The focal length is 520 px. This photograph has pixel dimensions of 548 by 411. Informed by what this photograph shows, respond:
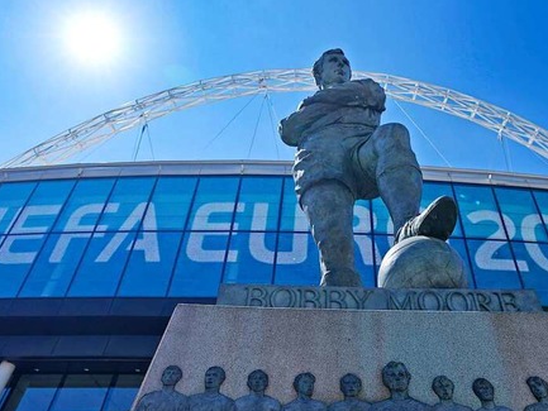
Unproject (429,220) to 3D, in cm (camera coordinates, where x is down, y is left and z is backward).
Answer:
(12, -123, -397)

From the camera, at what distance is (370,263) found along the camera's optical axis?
63.4 ft

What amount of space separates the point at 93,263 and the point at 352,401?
1874 centimetres

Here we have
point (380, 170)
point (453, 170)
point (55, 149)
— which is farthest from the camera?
point (55, 149)

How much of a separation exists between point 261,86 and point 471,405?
39660mm

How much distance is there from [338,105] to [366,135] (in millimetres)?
517

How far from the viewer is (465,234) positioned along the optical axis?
20396 mm

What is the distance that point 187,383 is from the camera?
318 cm

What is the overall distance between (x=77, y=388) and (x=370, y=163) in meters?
16.6

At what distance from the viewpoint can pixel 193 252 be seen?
20231 mm

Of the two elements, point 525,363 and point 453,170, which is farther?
point 453,170

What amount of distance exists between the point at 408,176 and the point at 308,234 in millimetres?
15968

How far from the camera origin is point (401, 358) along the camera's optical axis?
10.5 ft

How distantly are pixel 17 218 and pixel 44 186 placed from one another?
2062 millimetres

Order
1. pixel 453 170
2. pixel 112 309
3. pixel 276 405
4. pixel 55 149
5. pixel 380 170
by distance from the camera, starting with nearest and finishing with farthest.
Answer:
pixel 276 405, pixel 380 170, pixel 112 309, pixel 453 170, pixel 55 149

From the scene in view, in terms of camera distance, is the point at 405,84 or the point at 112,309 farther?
the point at 405,84

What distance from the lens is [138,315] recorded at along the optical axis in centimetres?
1821

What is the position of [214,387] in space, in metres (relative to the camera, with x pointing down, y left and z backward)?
(1.09, 0.35, -3.12)

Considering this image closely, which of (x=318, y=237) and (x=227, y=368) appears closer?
(x=227, y=368)

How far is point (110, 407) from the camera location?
57.2 feet

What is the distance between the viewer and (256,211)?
21591mm

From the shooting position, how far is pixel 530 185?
2282 cm

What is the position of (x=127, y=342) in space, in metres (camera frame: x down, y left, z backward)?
(4.78, 5.10, -18.52)
